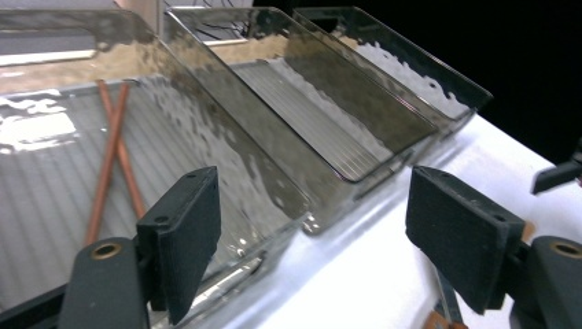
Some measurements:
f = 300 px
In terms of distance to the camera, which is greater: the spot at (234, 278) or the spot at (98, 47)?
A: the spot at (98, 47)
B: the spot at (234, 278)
A
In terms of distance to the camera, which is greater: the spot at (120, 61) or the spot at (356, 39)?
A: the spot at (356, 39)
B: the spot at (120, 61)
A
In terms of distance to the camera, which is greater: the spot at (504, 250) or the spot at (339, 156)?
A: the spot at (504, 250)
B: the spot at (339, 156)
B
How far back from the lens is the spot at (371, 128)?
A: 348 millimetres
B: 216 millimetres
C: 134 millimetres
A
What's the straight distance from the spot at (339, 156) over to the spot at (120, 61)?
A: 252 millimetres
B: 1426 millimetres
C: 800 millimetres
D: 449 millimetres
A
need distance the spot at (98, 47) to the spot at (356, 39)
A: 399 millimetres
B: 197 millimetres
A
